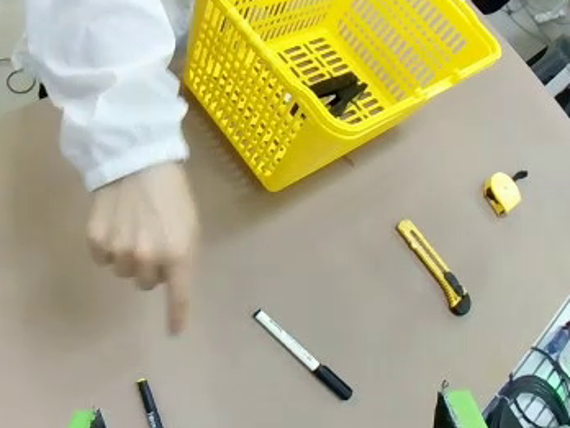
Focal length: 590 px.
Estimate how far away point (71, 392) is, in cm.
52.6
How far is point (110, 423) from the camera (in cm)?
52.5
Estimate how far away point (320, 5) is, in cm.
79.4
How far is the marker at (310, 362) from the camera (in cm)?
63.6
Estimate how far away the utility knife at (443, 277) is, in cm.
76.2
